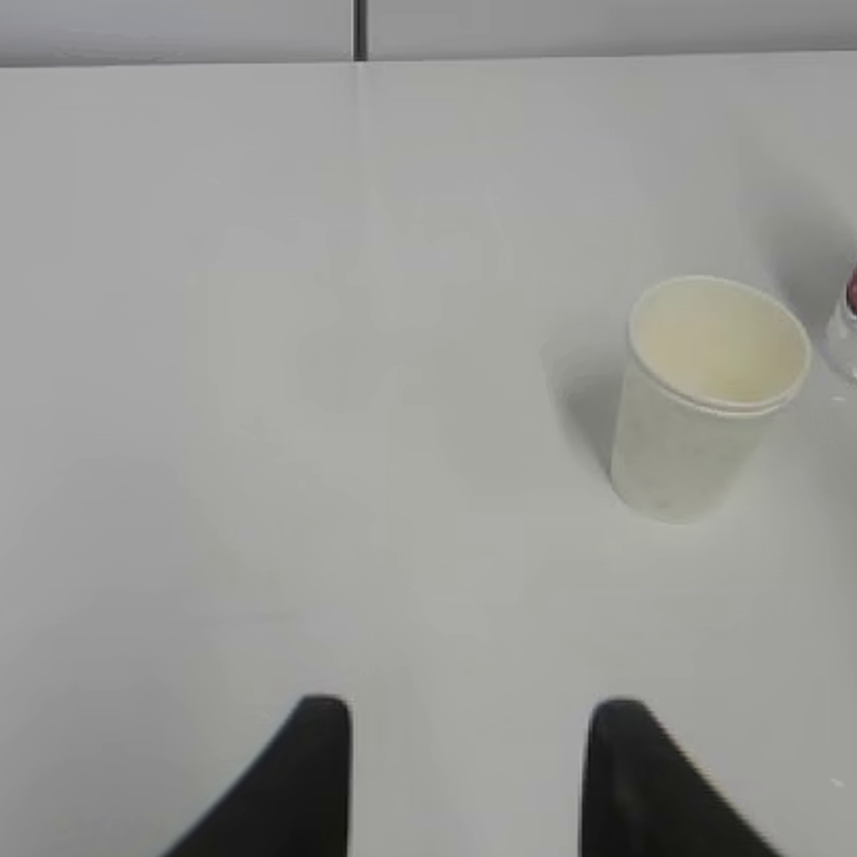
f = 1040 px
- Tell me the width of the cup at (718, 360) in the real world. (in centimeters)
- 6.0 centimeters
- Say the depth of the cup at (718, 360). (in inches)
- 16.3 inches
